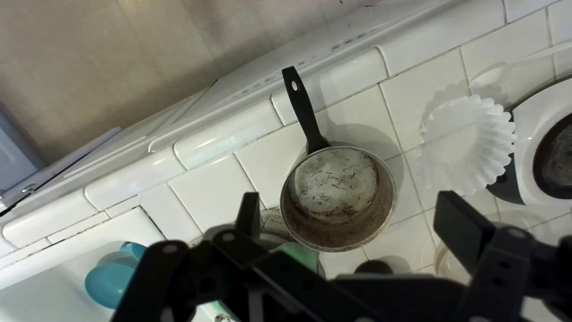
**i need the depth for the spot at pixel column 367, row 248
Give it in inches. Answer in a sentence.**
Relative to the camera, the spot at pixel column 367, row 248 sits at a depth of 21.4 in.

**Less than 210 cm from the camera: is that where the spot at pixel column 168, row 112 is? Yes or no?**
Yes.

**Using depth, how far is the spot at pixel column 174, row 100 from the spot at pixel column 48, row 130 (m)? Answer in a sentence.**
The distance from the spot at pixel column 174, row 100 to the spot at pixel column 48, row 130 is 0.558 m.

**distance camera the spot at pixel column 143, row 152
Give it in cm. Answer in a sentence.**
Looking through the camera, the spot at pixel column 143, row 152 is about 51.6 cm away.

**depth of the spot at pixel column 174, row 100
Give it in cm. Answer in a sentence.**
The spot at pixel column 174, row 100 has a depth from the camera of 135.8 cm.

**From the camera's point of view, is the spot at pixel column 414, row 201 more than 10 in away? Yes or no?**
Yes.

